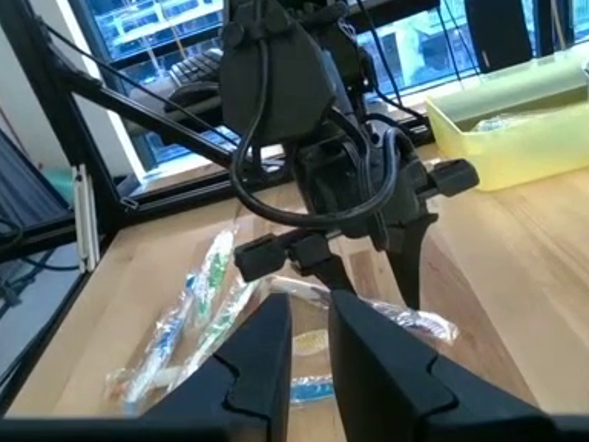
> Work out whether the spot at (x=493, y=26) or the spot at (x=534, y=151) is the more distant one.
spot at (x=493, y=26)
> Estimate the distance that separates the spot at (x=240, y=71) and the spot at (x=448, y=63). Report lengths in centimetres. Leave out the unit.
352.9
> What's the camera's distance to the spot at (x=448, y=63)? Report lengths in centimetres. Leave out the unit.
347.7
